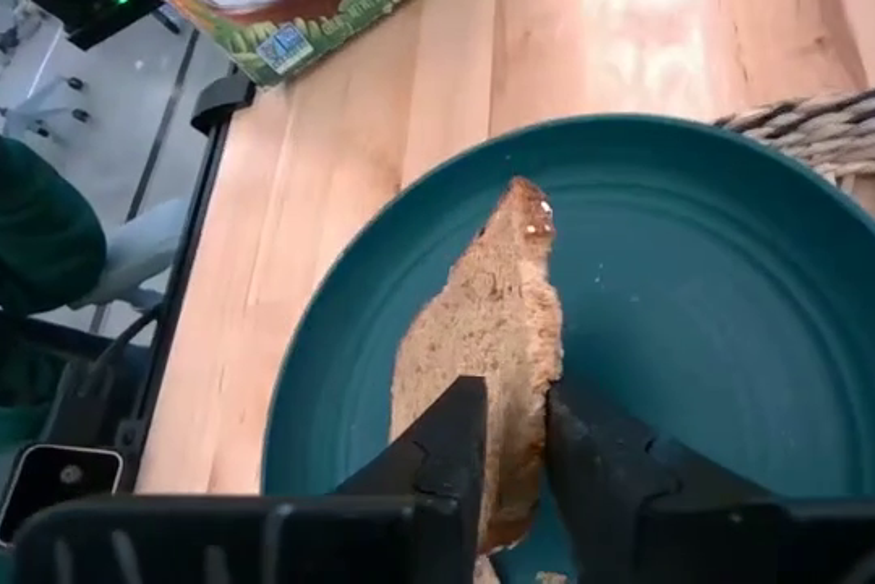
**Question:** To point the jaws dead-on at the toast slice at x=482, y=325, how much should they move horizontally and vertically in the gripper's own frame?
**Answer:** 0.8 centimeters to the left, then 0.9 centimeters up.

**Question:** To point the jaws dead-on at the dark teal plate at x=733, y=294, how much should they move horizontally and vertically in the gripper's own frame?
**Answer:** 6.7 centimeters to the right, then 0.2 centimeters up.

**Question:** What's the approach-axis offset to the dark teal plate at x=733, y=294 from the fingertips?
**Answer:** 4.8 centimeters.

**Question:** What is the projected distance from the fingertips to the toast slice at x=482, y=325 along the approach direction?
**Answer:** 1.0 centimeters.

